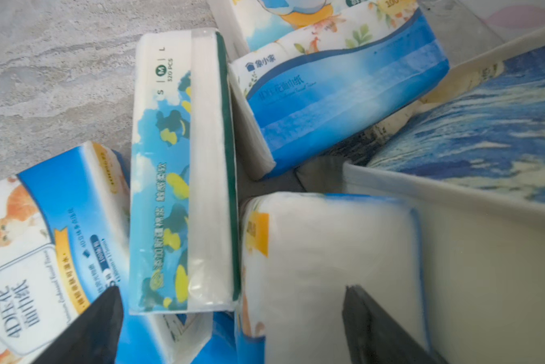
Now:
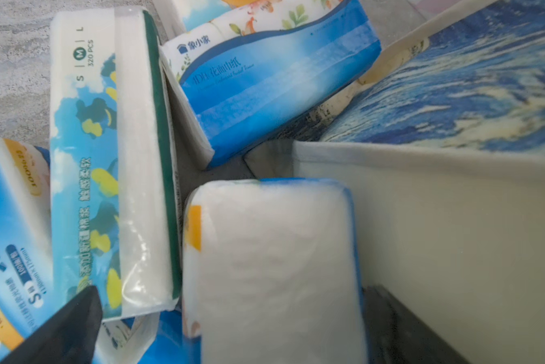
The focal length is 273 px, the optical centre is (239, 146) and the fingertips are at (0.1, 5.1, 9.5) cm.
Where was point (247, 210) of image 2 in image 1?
[312, 222]
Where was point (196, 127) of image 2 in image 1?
[259, 140]
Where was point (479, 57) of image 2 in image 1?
out of view
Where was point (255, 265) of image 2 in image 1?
[318, 275]
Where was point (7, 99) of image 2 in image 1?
[88, 106]
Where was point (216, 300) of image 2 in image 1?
[280, 304]
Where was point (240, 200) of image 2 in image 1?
[305, 212]
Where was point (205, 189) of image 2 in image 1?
[273, 198]
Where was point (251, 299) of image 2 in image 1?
[313, 307]
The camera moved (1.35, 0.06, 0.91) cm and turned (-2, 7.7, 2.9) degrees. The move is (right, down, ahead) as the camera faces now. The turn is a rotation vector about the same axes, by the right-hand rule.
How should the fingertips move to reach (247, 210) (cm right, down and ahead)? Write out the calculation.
Match in image 1: (312, 222)
Lens distortion: small
With the camera's turn undone = (312, 222) rotated by (2, -7.7, -2.9) degrees = (277, 207)
Disparity in x = 277 - 247 = 30 px
Pixels from centre = 277 - 239 = 38 px
Depth = (focal length * move right - pixels from centre * move ahead) / disparity = (273 * 1.35 - 38 * 0.91) / 30 = (368.55 - 34.58) / 30 = 333.97 / 30 = 11.1 cm
Right of the camera ≈ 0.3 cm
Down from the camera ≈ 2.4 cm
Offset = (right, down, depth) - fingertips = (0.3, 2.4, 11.1) - (0.1, 5.1, 9.5) = (0.2, -2.7, 1.6) cm
Between the fingers? no
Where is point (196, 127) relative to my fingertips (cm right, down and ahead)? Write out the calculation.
Match in image 1: (259, 140)
Lens distortion: small
With the camera's turn undone = (259, 140) rotated by (2, -7.7, -2.9) degrees = (222, 130)
Disparity in x = 222 - 196 = 26 px
Pixels from centre = 222 - 239 = -17 px
Depth = (focal length * move right - pixels from centre * move ahead) / disparity = (273 * 1.35 - (-17) * 0.91) / 26 = (368.55 - (-15.47)) / 26 = 384.02 / 26 = 14.8 cm
Right of the camera = (x - centre x) * depth / focal length = (196 - 239) * 14.8 / 273 = -2.3 cm
Down from the camera = (y - centre y) * depth / focal length = (127 - 146) * 14.8 / 273 = -1.0 cm
Offset = (right, down, depth) - fingertips = (-2.3, -1.0, 14.8) - (0.1, 5.1, 9.5) = (-2.4, -6.1, 5.3) cm
Between the fingers? no
